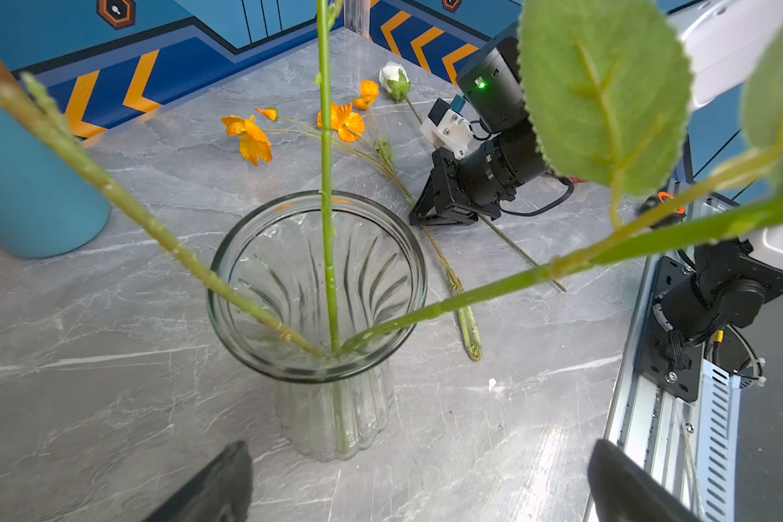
In image terms, which way, right or left, should the gripper shift to go from the stem at (326,227) over to the blue vase at (10,186)?
A) left
B) right
A)
To carry the blue vase at (10,186) over to the stem at (326,227), should the arm head toward the right side of the frame?
A) yes
B) no
A)
Of the stem at (326,227) and the blue vase at (10,186), is the blue vase at (10,186) the one that isn't nearer the camera?
A) no
B) yes
B)
Applying a synthetic depth-of-field filter focused right near the lens, which would lose more detail, the stem at (326,227) or the blue vase at (10,186)?
A) the stem
B) the blue vase
B)
